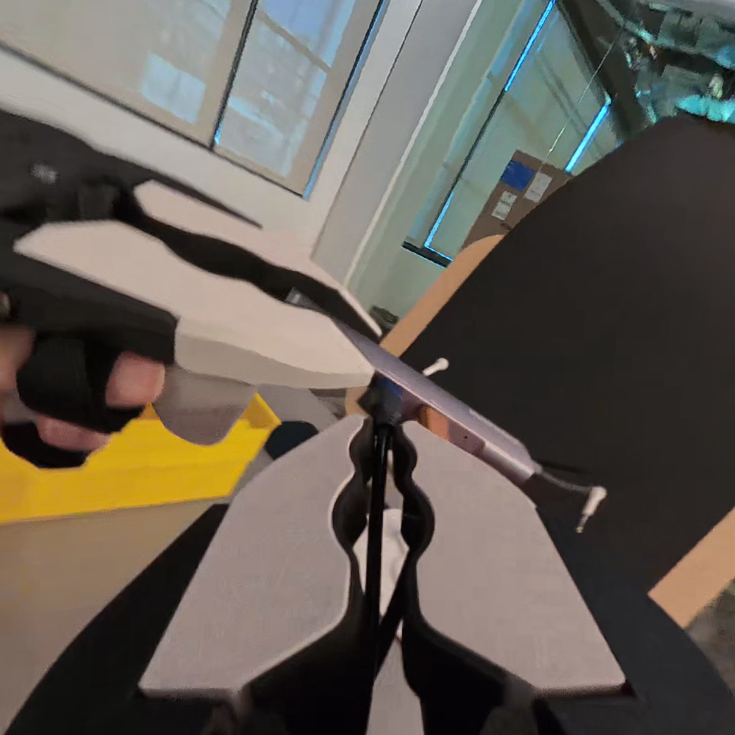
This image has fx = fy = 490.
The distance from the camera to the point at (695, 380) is 0.36 metres.
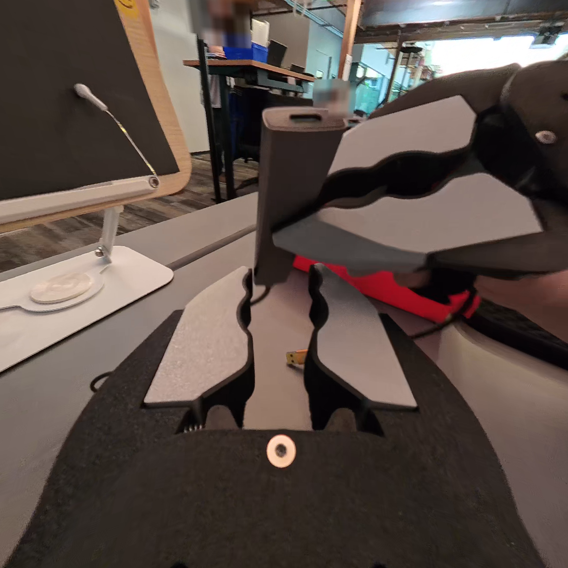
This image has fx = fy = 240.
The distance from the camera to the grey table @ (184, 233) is 0.48 metres.
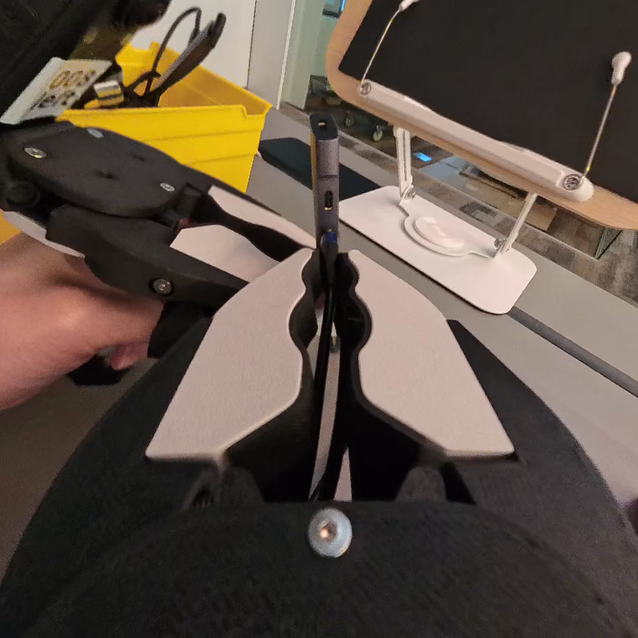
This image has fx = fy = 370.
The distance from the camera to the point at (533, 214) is 2.61 metres.
